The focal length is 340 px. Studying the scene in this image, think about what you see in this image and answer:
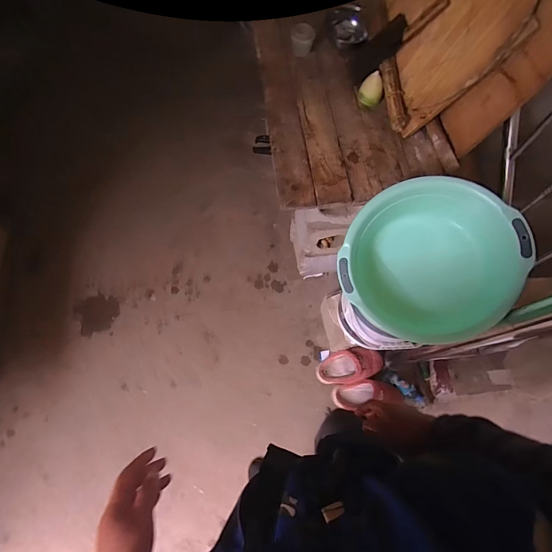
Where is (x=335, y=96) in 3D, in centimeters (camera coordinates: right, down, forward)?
(17.9, -54.0, 101.4)

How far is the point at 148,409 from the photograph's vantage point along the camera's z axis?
127.8 cm

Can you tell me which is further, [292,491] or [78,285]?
[78,285]

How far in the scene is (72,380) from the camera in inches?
51.48

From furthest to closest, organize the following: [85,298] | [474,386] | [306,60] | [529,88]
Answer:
[85,298] > [474,386] > [306,60] > [529,88]

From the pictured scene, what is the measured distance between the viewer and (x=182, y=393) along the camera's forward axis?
1.29m

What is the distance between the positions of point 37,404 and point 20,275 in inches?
21.33

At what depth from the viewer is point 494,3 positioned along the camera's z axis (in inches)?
29.53

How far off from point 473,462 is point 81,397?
54.80 inches

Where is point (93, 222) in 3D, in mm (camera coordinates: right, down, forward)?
(-856, -251, 1580)

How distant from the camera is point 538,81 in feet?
2.36

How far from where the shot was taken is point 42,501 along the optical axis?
1181 mm

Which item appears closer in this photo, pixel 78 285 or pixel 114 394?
pixel 114 394

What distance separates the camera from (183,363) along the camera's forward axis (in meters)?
1.33

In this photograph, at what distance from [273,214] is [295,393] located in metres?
0.81

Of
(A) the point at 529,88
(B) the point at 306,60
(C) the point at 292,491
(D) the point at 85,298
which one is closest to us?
(C) the point at 292,491

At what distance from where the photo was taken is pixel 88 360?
52.60 inches

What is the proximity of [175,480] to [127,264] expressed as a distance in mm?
876

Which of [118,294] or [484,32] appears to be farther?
[118,294]

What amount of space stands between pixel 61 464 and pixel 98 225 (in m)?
0.98

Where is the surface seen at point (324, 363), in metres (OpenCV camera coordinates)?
(0.191, 0.347, 1.334)

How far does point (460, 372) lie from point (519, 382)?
60.9cm

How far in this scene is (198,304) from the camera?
4.701 feet
